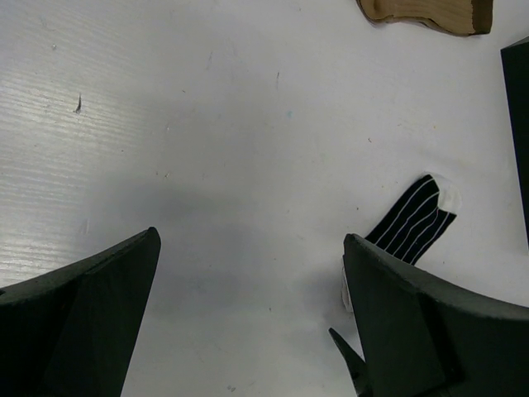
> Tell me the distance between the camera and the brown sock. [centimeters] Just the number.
38
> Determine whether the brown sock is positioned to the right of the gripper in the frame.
yes
